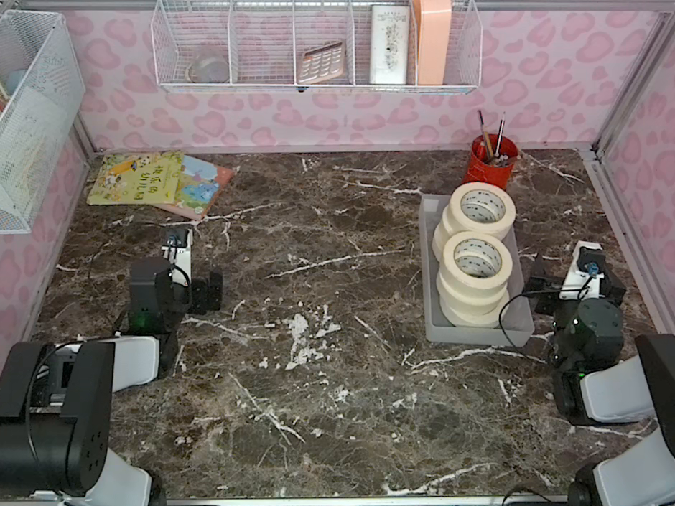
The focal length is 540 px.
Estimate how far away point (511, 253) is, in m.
0.920
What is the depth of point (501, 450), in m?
0.827
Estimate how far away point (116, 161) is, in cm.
122.1
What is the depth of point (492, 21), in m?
1.035
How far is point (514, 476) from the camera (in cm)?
79.8
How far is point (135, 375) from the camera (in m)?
0.628
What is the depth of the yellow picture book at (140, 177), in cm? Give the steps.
Physical size: about 20.0 cm
Edges: (95, 177), (184, 177)
Size in pixels = 184 - 95 = 89 px
Distance from the camera = focal length * physical size / size in pixels = 540 * 20.0 / 89 = 121.3 cm
